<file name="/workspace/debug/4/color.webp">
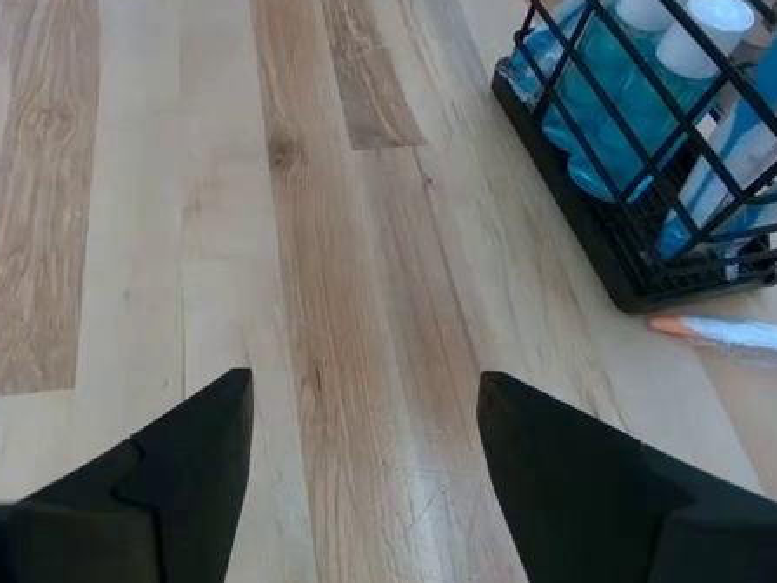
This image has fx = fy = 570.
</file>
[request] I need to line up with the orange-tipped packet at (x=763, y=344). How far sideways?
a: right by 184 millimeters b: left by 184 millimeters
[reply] a
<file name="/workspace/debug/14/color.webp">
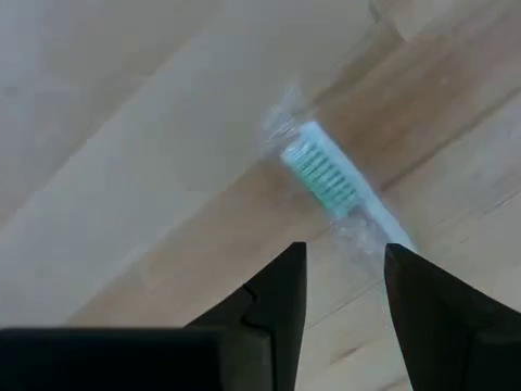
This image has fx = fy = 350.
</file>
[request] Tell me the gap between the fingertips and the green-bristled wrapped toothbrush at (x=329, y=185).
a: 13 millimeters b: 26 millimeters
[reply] b
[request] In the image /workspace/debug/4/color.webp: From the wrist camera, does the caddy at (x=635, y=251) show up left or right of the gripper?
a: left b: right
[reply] b
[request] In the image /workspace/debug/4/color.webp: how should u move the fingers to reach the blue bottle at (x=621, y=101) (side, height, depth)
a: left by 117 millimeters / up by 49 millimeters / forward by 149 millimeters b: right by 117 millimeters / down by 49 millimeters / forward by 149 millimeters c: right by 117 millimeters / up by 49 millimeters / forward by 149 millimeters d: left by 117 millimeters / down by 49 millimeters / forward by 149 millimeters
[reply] c
